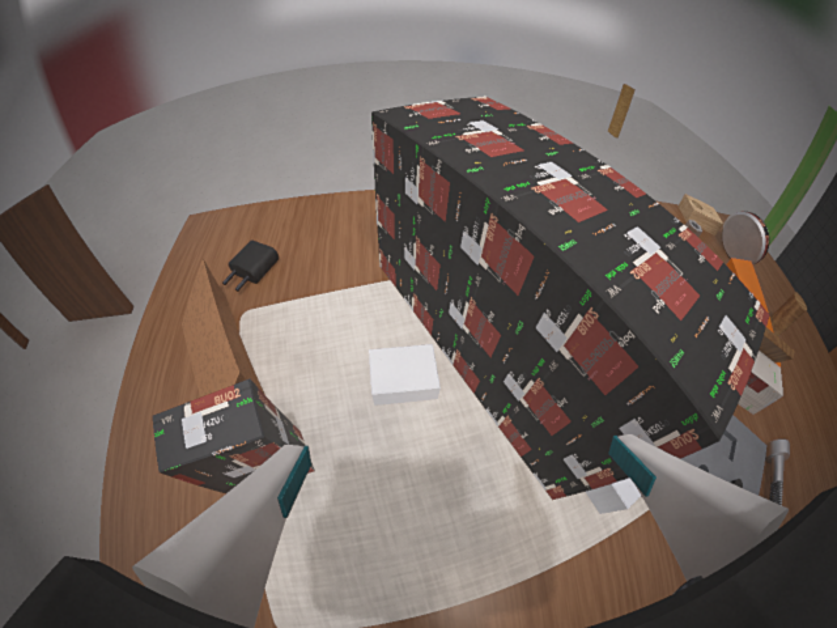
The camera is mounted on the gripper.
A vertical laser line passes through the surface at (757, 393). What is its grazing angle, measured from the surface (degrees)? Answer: 0
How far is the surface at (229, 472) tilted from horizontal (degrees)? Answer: 90
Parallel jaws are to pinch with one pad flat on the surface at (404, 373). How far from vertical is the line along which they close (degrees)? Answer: 0
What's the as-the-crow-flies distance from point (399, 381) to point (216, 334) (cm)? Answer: 13.3
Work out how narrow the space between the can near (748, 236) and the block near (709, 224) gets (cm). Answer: 0.8
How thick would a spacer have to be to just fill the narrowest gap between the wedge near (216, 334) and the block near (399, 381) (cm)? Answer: 7.8
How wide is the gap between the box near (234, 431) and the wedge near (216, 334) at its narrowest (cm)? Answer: 2.1
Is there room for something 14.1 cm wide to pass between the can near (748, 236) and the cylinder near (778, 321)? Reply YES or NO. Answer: NO
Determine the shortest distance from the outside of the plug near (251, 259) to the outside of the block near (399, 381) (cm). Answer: 13.6
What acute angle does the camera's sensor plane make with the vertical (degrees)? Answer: 54
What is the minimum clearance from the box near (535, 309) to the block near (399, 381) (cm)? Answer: 1.1
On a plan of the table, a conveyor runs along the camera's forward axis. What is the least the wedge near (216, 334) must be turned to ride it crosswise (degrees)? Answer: 54
